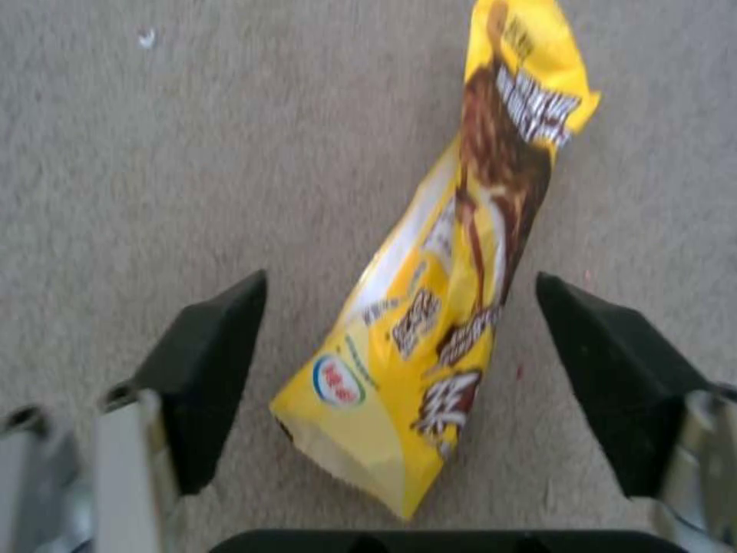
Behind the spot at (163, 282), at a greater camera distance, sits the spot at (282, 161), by 1.0 inches.
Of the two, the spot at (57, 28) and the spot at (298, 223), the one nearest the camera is the spot at (298, 223).
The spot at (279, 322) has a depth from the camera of 6.5 inches.
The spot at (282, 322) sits 6.5 inches from the camera.
